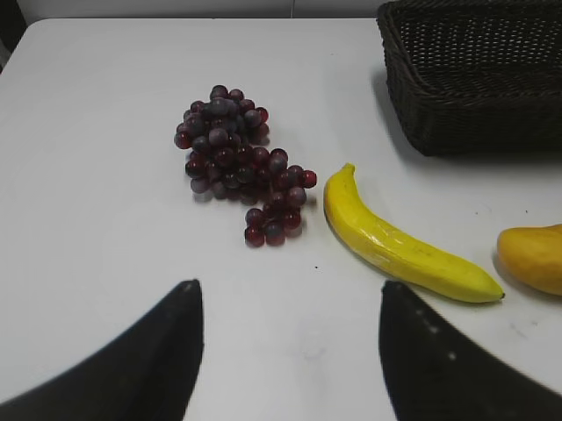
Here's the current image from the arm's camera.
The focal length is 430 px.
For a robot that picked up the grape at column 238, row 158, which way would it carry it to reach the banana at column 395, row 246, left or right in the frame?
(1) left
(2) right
(2) right

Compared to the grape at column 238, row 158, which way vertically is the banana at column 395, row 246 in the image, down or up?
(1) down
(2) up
(1) down

